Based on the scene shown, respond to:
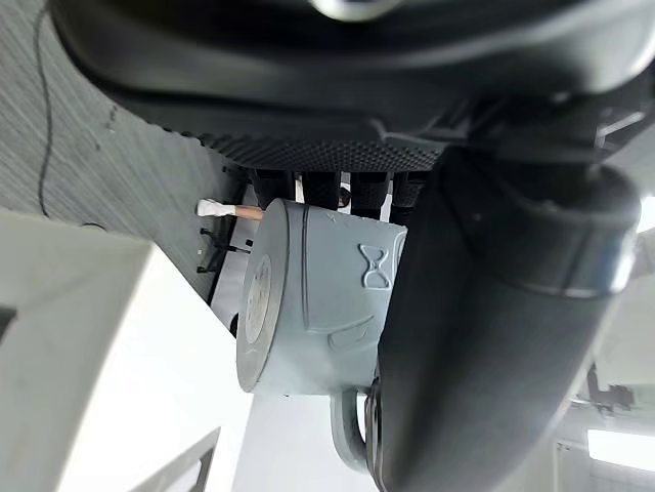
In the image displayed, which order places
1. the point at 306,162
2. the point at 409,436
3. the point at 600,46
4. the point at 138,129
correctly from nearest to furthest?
the point at 600,46 < the point at 409,436 < the point at 306,162 < the point at 138,129

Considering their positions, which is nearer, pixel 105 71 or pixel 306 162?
pixel 105 71

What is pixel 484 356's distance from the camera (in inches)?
1.91

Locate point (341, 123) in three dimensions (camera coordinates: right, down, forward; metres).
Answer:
(0.000, -0.023, 0.052)

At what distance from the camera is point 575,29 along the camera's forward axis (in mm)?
37

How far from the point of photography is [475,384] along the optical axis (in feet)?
0.166

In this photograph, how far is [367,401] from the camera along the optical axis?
0.288 feet

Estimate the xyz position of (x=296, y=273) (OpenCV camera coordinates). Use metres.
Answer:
(-0.014, 0.004, 0.093)

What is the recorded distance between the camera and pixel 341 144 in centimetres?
7.1

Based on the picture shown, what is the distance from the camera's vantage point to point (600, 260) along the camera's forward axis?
41 mm

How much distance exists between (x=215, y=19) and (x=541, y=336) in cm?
6.2

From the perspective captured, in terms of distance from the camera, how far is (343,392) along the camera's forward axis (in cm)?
10.0

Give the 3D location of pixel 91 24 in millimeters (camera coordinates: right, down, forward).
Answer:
(-34, -32, 40)

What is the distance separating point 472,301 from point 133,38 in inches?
2.38

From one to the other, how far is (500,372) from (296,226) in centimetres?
7.1

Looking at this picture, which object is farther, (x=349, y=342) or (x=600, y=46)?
(x=349, y=342)

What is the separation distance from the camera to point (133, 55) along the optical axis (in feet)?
0.139

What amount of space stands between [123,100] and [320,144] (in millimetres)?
40

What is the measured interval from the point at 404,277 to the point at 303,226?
0.158 feet

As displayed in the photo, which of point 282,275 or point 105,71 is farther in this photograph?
point 282,275

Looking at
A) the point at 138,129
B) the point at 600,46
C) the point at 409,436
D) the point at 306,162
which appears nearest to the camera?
the point at 600,46

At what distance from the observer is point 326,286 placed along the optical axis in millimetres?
94

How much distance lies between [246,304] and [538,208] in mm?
114
